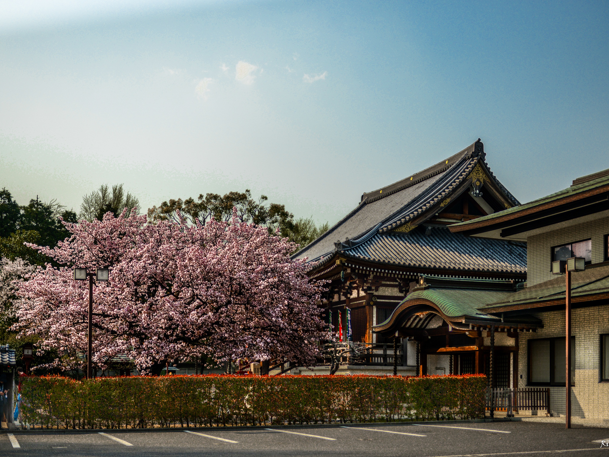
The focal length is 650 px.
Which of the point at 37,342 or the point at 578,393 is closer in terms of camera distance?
the point at 578,393

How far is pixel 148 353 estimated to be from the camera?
2434cm

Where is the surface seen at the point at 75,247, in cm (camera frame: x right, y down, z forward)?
(-1024, 87, 2907)

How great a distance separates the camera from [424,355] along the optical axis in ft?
92.2

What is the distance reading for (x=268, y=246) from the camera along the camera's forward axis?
30023mm

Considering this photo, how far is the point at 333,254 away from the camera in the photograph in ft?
105

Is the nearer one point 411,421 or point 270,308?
point 411,421

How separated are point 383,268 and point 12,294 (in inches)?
1212

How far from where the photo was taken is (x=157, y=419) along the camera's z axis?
18760 mm

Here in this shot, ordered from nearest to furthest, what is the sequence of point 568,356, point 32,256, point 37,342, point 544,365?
point 568,356 < point 544,365 < point 37,342 < point 32,256

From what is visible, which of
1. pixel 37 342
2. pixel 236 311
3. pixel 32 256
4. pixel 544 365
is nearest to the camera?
pixel 544 365

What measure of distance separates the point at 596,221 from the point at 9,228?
58814mm

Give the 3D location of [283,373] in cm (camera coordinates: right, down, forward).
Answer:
(-103, 715, 3227)

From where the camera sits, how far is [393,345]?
29195 mm

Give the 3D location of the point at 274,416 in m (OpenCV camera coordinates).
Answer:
(-0.89, 5.66, 19.71)

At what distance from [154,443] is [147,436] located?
1.94 meters

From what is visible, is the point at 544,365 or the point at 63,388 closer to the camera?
the point at 63,388

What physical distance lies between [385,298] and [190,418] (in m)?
16.3

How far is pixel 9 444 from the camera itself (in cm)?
1442

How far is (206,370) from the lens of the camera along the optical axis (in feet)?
181

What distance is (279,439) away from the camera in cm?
1548

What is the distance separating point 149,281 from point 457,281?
41.1 ft

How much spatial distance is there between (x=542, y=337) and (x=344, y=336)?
14.7 m
